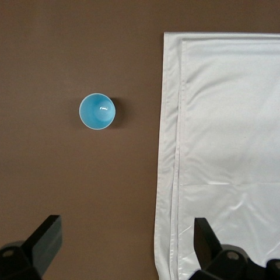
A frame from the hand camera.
On the wrist cam picture, the blue cup at pixel (x=97, y=110) is away from where the fingers aim, vertically, by 10.5 cm up.
For the fingertips to be even with the blue cup at pixel (x=97, y=110), the arm must advance 40.2 cm.
In the left-right direction, the blue cup at pixel (x=97, y=110) is displaced from the claw by 10.0 cm to the left.
